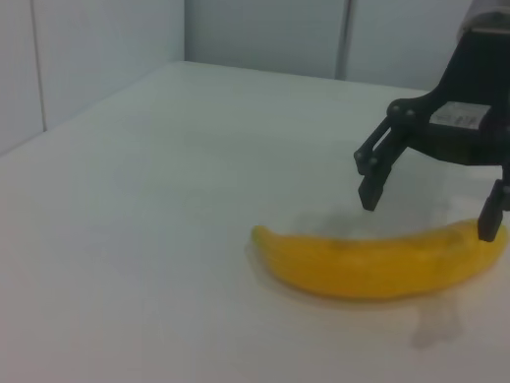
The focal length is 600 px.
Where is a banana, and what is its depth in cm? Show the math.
Location: (354, 267)
Endpoints: (264, 264), (498, 257)
Apparent span = sqrt((498 - 264)^2 + (264 - 257)^2) = 234 px
Physical span ≈ 16.5 cm
Depth = focal length * physical span / apparent span = 600 * 16.5 / 234 = 42.3 cm
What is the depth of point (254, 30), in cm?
93.7
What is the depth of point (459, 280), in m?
0.402
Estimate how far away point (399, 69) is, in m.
0.874
